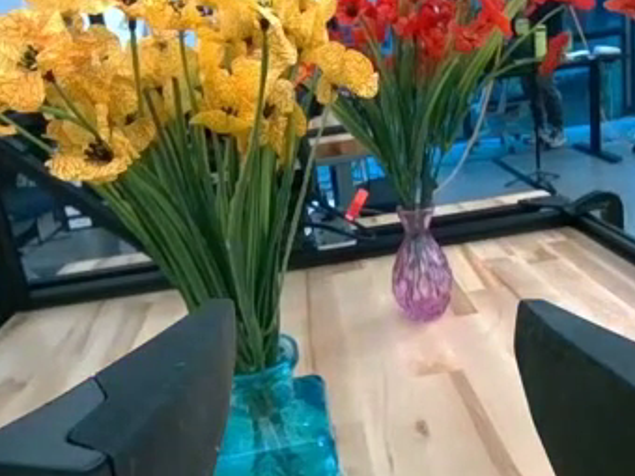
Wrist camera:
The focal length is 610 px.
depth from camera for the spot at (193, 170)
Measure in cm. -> About 25.6 centimeters from the camera.
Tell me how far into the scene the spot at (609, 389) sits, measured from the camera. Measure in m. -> 0.077 meters from the camera.
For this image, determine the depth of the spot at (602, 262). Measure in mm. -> Maybe 649 millimeters.
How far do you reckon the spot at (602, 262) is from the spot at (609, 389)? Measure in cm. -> Looks like 63.3 centimeters.
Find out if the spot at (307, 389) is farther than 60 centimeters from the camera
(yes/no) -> No.
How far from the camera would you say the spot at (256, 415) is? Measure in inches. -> Depth: 11.6 inches.
